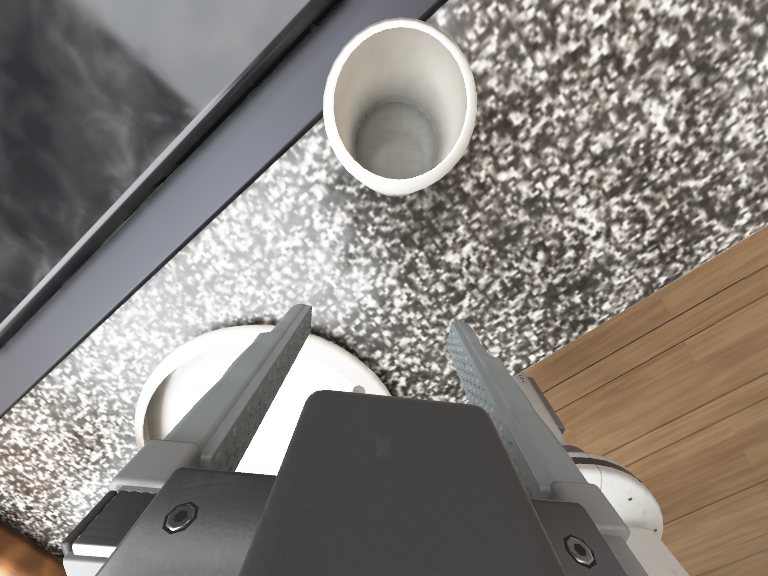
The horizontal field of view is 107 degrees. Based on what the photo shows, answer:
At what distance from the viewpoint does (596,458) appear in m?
0.52

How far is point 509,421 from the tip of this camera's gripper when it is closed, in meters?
0.09

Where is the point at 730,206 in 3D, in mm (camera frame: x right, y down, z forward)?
(267, -63, 219)

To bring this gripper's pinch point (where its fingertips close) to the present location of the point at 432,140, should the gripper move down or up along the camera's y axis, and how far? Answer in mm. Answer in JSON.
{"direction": "up", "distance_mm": 130}

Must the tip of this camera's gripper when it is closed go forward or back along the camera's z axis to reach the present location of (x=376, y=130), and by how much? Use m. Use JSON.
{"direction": "forward", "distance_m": 0.040}

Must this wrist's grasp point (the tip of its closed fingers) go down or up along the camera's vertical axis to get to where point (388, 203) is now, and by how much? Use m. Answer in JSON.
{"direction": "up", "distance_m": 0.089}

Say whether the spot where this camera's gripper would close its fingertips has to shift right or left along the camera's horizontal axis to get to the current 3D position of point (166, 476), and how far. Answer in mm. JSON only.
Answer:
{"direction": "left", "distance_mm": 44}

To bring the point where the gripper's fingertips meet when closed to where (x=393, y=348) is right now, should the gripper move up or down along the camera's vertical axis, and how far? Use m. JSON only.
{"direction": "down", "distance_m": 0.033}

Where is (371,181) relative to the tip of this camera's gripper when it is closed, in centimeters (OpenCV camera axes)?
(-0.4, -7.2, -3.6)

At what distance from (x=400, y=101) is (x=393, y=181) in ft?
0.36

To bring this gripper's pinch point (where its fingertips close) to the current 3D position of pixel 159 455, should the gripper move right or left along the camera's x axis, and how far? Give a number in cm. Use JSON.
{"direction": "left", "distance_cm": 4.8}

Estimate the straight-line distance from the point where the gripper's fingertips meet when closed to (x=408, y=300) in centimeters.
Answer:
8.3

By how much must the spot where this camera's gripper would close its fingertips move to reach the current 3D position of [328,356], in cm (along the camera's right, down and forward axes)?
(-4.5, 3.6, 7.4)

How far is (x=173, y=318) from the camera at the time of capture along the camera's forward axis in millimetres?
256

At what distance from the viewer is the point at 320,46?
190 mm

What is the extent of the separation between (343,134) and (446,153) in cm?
6.3

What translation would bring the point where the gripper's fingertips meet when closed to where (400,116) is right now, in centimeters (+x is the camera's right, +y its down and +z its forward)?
(1.4, -14.6, 3.7)

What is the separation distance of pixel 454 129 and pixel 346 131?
67mm

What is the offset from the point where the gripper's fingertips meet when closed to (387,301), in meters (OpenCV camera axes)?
(0.005, -0.011, 0.080)

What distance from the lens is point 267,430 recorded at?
28.6 centimetres
